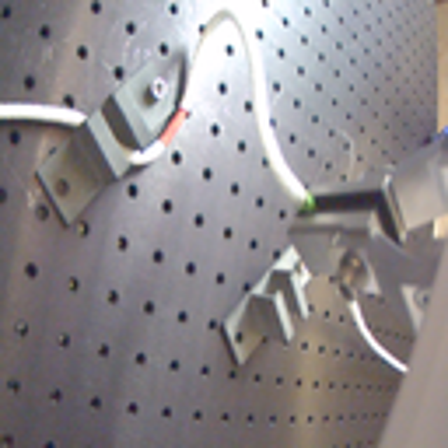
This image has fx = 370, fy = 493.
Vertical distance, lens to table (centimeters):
21
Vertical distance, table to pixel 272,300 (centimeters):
3
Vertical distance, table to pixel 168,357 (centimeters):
0
